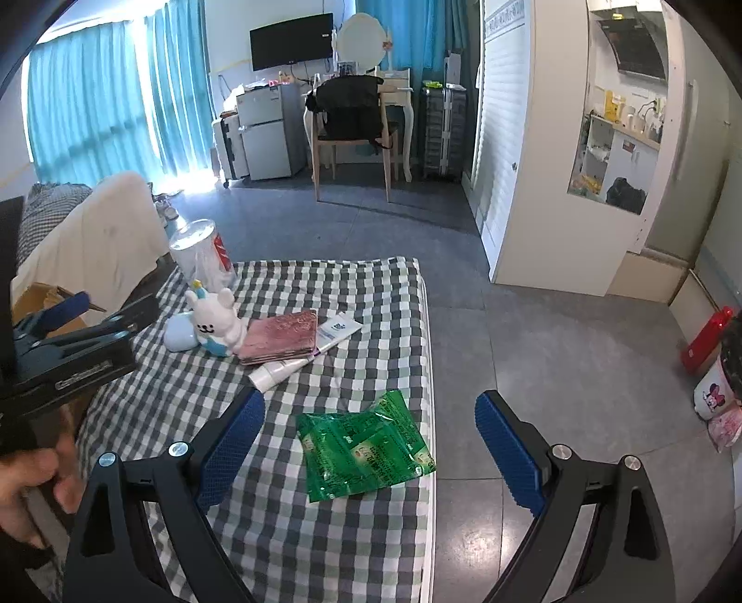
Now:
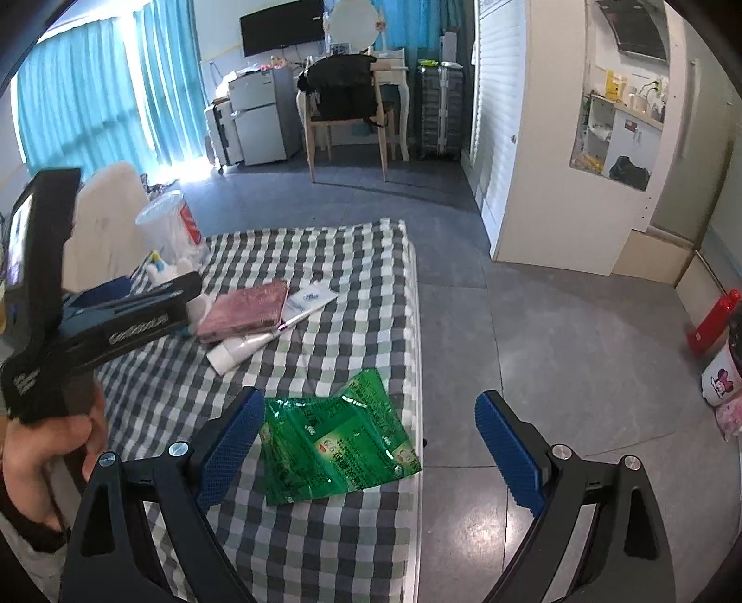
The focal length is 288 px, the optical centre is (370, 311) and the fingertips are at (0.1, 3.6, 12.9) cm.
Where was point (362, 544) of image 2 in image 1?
[391, 529]
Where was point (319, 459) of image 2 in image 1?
[355, 463]
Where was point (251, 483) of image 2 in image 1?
[295, 484]
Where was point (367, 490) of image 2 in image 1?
[395, 486]
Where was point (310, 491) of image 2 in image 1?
[348, 488]
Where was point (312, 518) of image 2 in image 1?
[349, 510]
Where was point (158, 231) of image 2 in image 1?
[187, 255]
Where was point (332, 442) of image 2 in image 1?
[365, 449]
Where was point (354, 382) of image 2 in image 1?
[383, 400]
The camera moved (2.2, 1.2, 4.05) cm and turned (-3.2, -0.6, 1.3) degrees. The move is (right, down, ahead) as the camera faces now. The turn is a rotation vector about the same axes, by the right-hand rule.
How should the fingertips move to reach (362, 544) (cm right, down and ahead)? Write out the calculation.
Same point in image 1: (391, 529)
Lens distortion: significant, but it mostly cancels in the depth
Corrected for the turn = (391, 529) rotated by (3.2, 0.6, -1.3) degrees = (398, 504)
Parallax in y = 504 - 544 = -40 px
Pixels from centre = 504 - 311 = 193 px
Depth = (focal length * move down - pixels from centre * move ahead) / parallax = (288 * 1.2 - 193 * 4.05) / (-40) = (345.6 - 781.65) / (-40) = -436.05 / (-40) = 10.9 cm
Right of the camera ≈ -0.4 cm
Down from the camera ≈ 11.7 cm
From the fingertips = (right, down, depth) - fingertips = (-0.4, 11.7, 10.9) - (0.1, 3.6, 12.9) = (-0.5, 8.1, -2.0) cm
Between the fingers? no
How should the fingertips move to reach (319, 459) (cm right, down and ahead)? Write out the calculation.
Same point in image 1: (355, 463)
Lens distortion: too large to triangulate
Depth ≈ 14.0 cm
Right of the camera ≈ -2.8 cm
Down from the camera ≈ 8.1 cm
From the fingertips = (right, down, depth) - fingertips = (-2.8, 8.1, 14.0) - (0.1, 3.6, 12.9) = (-2.9, 4.5, 1.1) cm
Between the fingers? no
